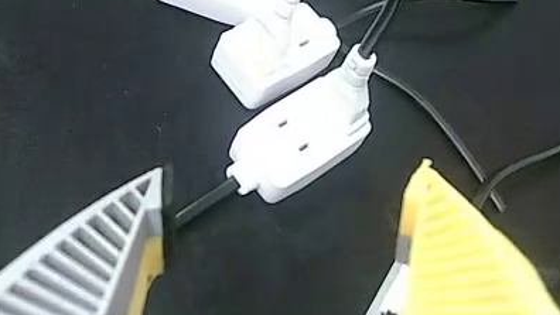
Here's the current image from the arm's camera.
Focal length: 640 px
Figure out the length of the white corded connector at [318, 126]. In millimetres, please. Maybe 57 mm.
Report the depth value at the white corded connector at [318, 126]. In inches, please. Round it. Close to 9 in.
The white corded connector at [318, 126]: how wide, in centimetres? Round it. Close to 3 cm.
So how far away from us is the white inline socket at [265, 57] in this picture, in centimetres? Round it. The depth is 25 cm.
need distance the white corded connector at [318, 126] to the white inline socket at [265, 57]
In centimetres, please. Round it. About 3 cm.
